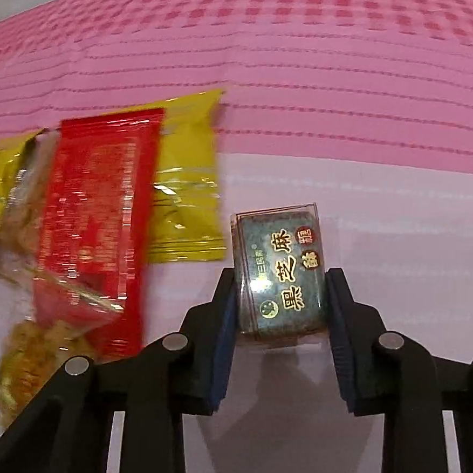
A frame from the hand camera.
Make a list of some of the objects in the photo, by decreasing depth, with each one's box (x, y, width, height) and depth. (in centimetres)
yellow snack packet: [120, 89, 106, 174], 13.7 cm
red snack packet: [33, 109, 132, 250], 12.5 cm

